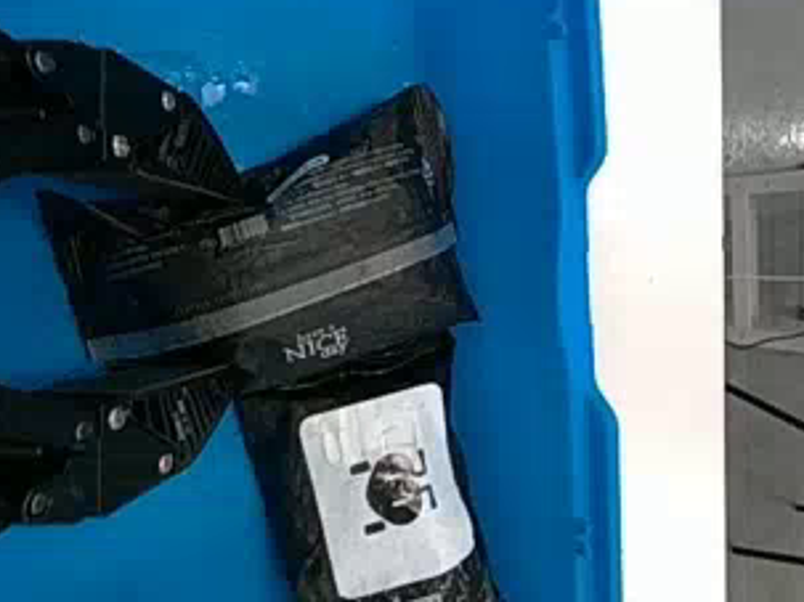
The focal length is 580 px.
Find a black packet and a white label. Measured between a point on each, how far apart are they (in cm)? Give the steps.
Black packet: at (351, 446), depth ≈ 20.0 cm
White label: at (399, 531), depth ≈ 20.1 cm
Difference in the image plane ≈ 3.5 cm
Depth difference = 20.1 - 20.0 = 0.1 cm
Straight-line distance = √(difference in the image plane² + depth difference²) = √(3.5² + 0.1²) = 3.5 cm
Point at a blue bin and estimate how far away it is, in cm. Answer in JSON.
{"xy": [314, 38], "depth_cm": 21.2}
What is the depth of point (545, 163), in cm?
19.0
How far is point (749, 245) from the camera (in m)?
1.011
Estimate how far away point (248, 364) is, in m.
0.184
